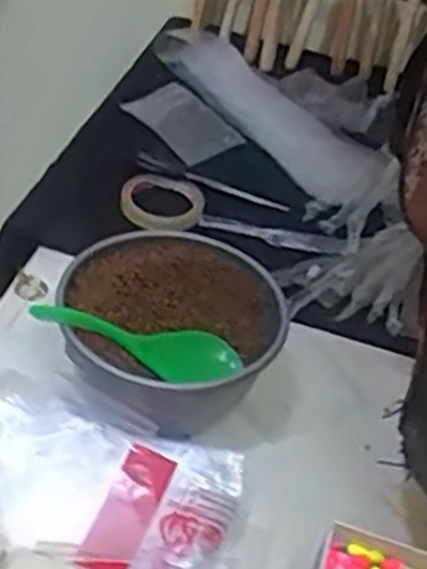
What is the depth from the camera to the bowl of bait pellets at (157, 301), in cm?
75.1
